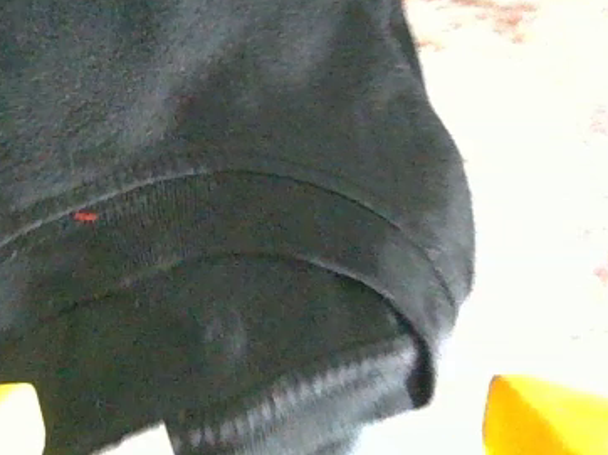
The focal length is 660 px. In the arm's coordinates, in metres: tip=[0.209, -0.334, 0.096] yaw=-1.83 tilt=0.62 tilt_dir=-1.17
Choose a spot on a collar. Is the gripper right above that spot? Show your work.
Collar: pixel (207, 217)
Spot straight below the gripper: (125, 308)
Error right in the picture: about 0.019 m
Error up in the picture: about 0.018 m
Picture right, in the arm's axes = (cos(yaw), sin(yaw)) = (cos(-1.83), sin(-1.83)) = (-0.256, -0.967)
Picture up, in the arm's axes = (-sin(yaw), cos(yaw)) = (0.967, -0.256)
Move = error right * picture right + error up * picture up = 0.019 * (-0.256, -0.967) + 0.018 * (0.967, -0.256) = (0.013, -0.023) m
New position = tip + move = (0.209, -0.334) + (0.013, -0.023) = (0.222, -0.357) m
Distance to move = sqrt(0.013^2 + (-0.023)^2) = 0.026 m
Lined up (within 0.02 m)? 0.026 >= 0.02, so no
